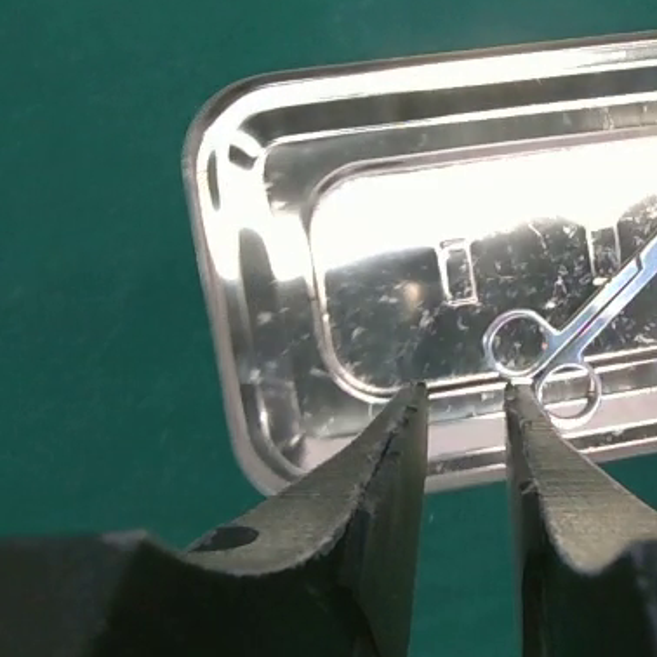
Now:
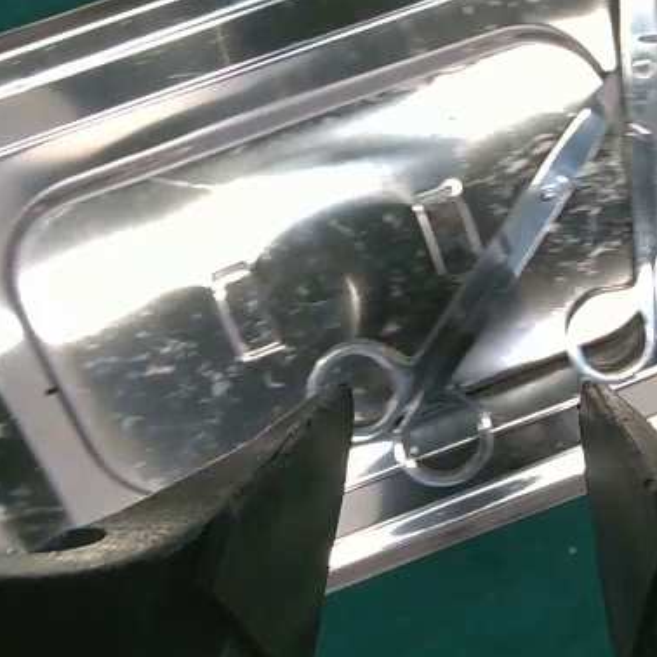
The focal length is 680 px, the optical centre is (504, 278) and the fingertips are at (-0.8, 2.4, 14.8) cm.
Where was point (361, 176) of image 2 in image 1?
[554, 198]
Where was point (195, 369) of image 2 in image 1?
[413, 304]
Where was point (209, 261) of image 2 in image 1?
[439, 233]
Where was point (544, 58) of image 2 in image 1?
out of view
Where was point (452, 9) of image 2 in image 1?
[636, 106]
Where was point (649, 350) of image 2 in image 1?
out of view
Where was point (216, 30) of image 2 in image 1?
[489, 86]
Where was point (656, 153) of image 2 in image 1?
out of view
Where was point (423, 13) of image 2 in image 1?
[617, 105]
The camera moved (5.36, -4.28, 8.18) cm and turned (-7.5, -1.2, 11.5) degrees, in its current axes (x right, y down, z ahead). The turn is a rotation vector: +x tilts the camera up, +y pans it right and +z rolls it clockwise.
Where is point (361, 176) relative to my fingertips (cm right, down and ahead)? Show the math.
In image 1: (554, 198)
Lens distortion: small
Without the rotation = (554, 198) rotated by (7.5, 1.2, -11.5) degrees = (543, 96)
Parallax in x = 543 − 361 = 182 px
Pixels from centre = 543 − 504 = 39 px
Depth = (focal length × move right − pixels from centre × move ahead) ÷ parallax = (680 × 5.36 − 39 × 8.18) ÷ 182 = (3644.8 − 319.02) ÷ 182 = 3325.78 ÷ 182 = 18.3 cm
Right of the camera = (x − centre x) × depth ÷ focal length = (361 − 504) × 18.3 ÷ 680 = -3.8 cm
Down from the camera = (y − centre y) × depth ÷ focal length = (176 − 278) × 18.3 ÷ 680 = -2.7 cm
From the fingertips = (right, down, depth) − fingertips = (-3.8, -2.7, 18.3) − (-0.8, 2.4, 14.8) = (-3.0, -5.1, 3.5) cm
Would the fingertips close on that exact spot? no
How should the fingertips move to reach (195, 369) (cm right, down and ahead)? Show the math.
In image 1: (413, 304)
Lens distortion: small
Without the rotation = (413, 304) rotated by (7.5, 1.2, -11.5) degrees = (425, 232)
Parallax in x = 425 − 195 = 230 px
Pixels from centre = 425 − 504 = -79 px
Depth = (focal length × move right − pixels from centre × move ahead) ÷ parallax = (680 × 5.36 − (-79) × 8.18) ÷ 230 = (3644.8 − (-646.22)) ÷ 230 = 4291.02 ÷ 230 = 18.7 cm
Right of the camera = (x − centre x) × depth ÷ focal length = (195 − 504) × 18.7 ÷ 680 = -8.5 cm
Down from the camera = (y − centre y) × depth ÷ focal length = (369 − 278) × 18.7 ÷ 680 = 2.5 cm
From the fingertips = (right, down, depth) − fingertips = (-8.5, 2.5, 18.7) − (-0.8, 2.4, 14.8) = (-7.7, 0.1, 3.9) cm
Would the fingertips close on that exact spot? no
